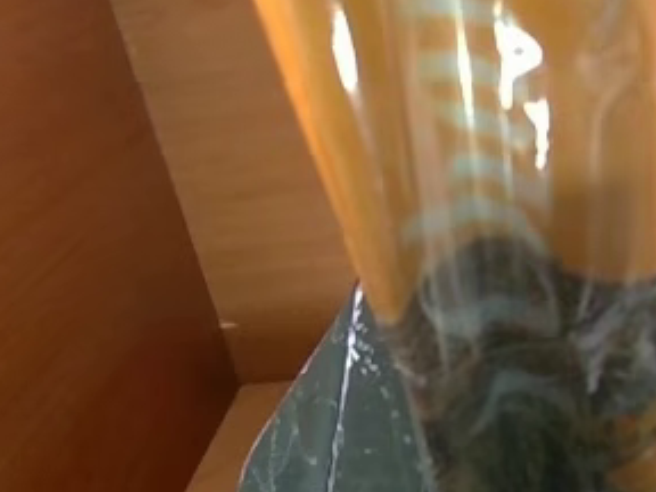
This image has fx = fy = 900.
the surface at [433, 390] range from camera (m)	0.058
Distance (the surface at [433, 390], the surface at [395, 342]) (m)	0.004
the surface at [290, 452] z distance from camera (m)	0.068
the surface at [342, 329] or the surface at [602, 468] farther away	surface at [342, 329]
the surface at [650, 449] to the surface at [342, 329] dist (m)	0.029
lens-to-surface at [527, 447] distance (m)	0.056
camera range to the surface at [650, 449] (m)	0.057
